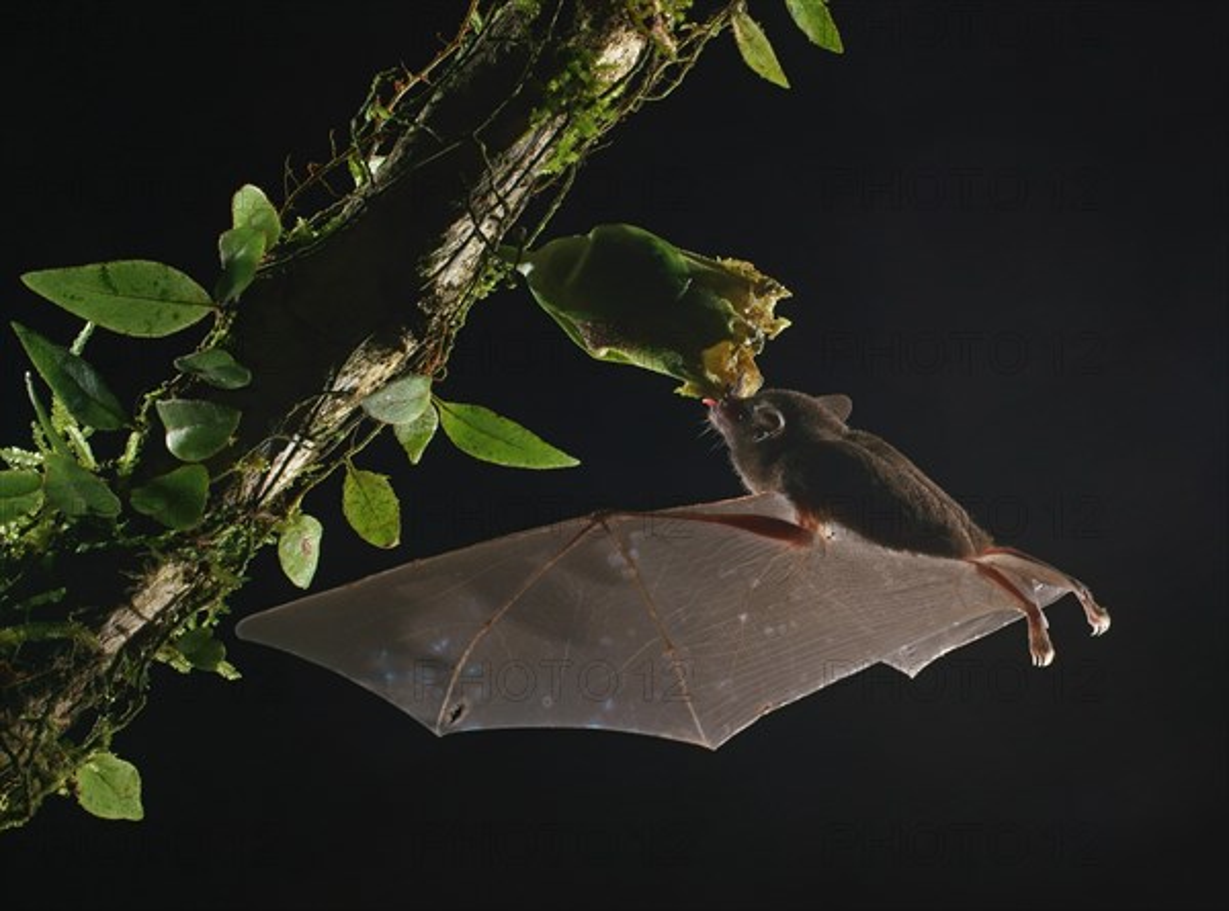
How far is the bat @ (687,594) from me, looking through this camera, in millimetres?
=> 396 mm.
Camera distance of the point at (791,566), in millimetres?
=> 391 mm.
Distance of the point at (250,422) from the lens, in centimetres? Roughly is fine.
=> 28 cm.
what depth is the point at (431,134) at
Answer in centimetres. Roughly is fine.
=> 28 cm.
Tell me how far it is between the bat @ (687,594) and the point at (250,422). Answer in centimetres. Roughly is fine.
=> 14 cm.
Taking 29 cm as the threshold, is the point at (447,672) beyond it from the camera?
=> Yes.
